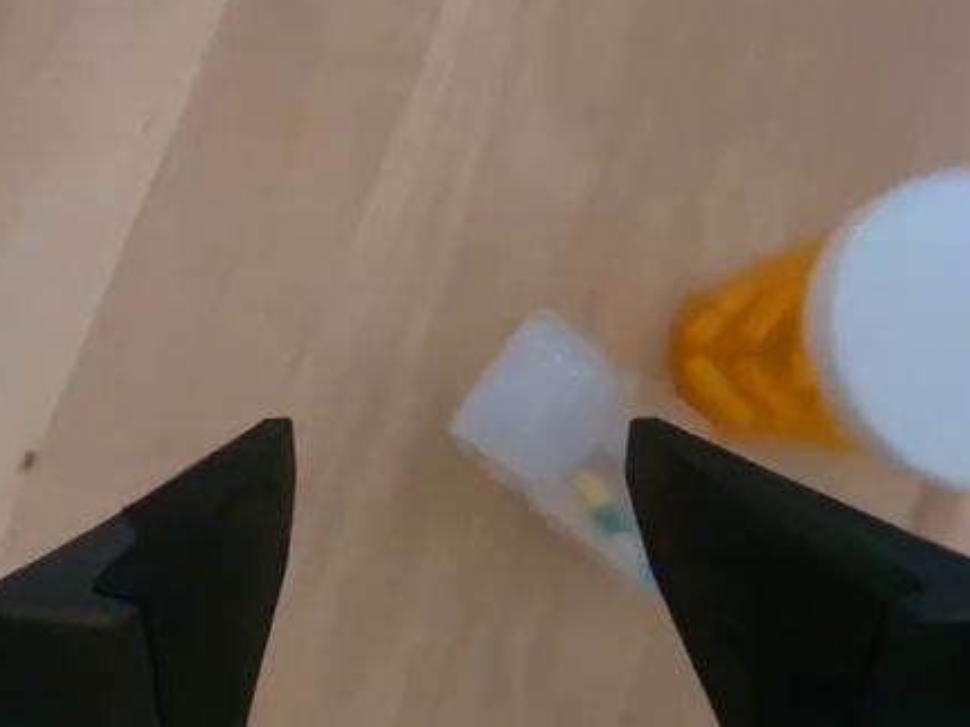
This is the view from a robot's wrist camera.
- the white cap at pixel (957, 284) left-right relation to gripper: right
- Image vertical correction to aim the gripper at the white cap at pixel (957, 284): up
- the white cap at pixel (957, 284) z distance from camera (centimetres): 10
